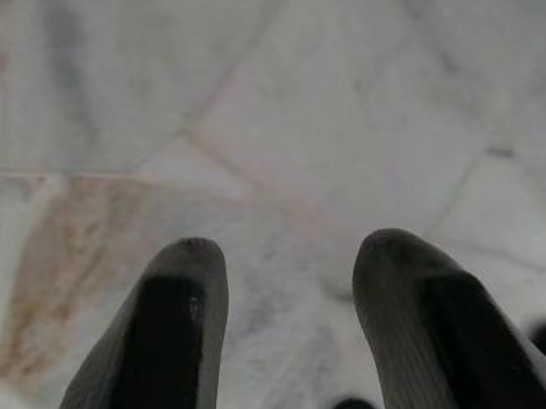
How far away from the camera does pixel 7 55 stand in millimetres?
777

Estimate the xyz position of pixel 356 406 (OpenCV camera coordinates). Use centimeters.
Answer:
(9.7, 23.8, 64.5)

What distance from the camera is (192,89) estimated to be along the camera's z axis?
0.734 m

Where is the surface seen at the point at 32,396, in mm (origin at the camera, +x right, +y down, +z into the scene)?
(-299, 238, 662)

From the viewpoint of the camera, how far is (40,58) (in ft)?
2.518

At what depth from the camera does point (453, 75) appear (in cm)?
73.1

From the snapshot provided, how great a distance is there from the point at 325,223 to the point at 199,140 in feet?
0.641

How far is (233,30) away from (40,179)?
1.074ft

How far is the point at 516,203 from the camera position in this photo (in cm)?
69.7

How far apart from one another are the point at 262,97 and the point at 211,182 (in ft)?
0.431

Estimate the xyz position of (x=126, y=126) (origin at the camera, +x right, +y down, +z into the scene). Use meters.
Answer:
(-0.195, -0.103, 0.724)

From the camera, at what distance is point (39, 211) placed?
27.74 inches

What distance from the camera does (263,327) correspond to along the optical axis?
0.667 m

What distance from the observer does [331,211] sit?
69.7 centimetres

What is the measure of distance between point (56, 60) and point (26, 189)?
19.0 cm

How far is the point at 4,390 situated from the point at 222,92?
469mm

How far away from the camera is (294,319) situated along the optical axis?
2.195 feet

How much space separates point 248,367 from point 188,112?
1.098 ft
